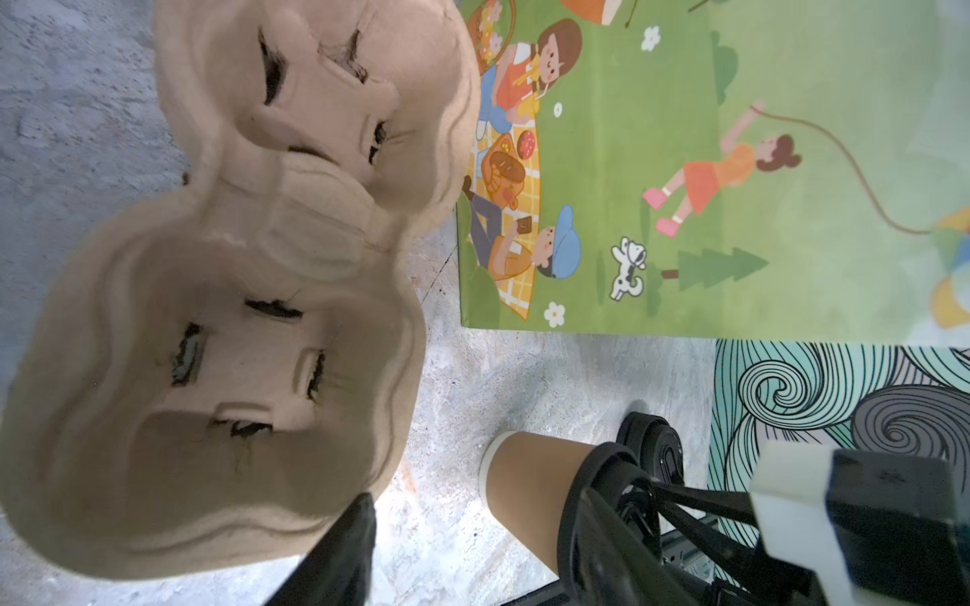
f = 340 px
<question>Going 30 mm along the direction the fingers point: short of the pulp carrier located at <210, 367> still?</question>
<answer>Yep.</answer>
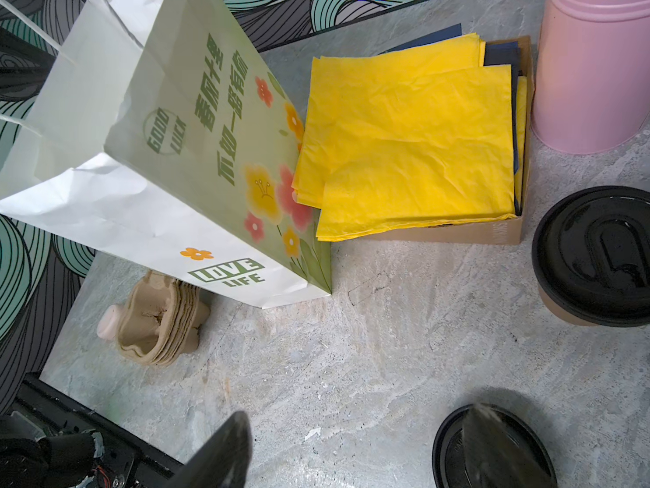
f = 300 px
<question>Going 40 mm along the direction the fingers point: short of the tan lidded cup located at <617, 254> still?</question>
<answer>Yep.</answer>
